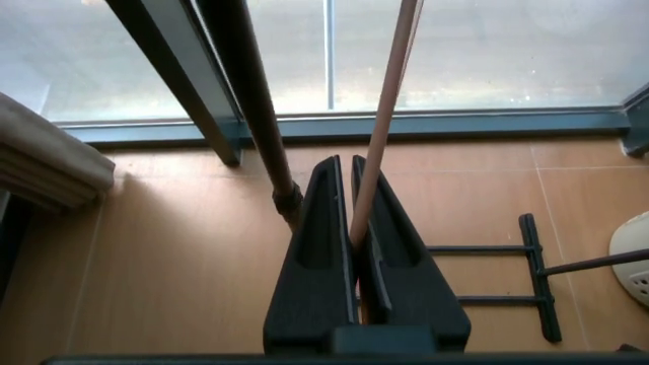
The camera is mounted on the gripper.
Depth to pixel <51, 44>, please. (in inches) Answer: 37.7 in
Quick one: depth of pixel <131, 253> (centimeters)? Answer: 117.7 cm
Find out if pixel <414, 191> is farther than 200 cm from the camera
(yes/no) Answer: no
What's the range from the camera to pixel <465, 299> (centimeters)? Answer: 106.8 cm
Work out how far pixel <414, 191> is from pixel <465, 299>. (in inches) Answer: 15.8 in
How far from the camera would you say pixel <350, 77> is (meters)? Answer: 1.111 m
